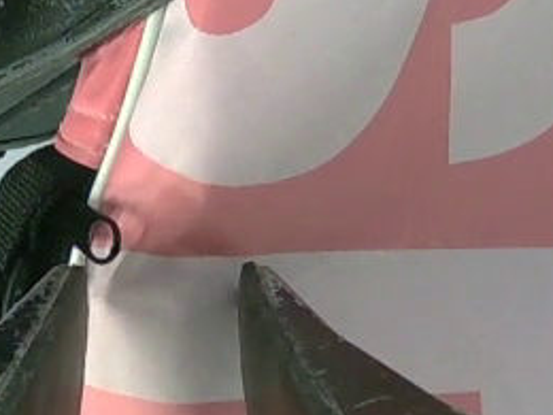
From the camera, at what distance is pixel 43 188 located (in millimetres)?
162

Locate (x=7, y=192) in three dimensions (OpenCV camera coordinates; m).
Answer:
(-0.055, -0.003, 0.166)

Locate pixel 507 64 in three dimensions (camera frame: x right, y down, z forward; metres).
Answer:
(0.042, -0.027, 0.160)

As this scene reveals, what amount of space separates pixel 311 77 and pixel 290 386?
7.5 cm

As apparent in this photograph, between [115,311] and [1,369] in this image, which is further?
[115,311]

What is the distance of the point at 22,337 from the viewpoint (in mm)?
102

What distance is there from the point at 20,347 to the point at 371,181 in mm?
80

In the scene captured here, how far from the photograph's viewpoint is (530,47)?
160 millimetres

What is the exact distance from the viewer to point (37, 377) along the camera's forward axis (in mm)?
92

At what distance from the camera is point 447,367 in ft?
0.55

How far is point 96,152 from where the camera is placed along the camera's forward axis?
15.9 cm

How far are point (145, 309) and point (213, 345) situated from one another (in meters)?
0.01

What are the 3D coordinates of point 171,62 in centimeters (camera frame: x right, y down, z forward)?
(-2.0, -2.7, 15.3)

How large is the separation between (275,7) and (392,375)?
7.7 centimetres

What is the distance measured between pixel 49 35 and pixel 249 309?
0.243ft

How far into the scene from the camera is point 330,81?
15.3cm

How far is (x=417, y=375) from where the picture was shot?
16.8 centimetres

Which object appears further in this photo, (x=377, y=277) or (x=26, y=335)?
(x=377, y=277)

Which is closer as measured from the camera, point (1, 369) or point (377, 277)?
point (1, 369)

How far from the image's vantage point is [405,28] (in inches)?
6.08

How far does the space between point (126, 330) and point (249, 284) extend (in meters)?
0.04
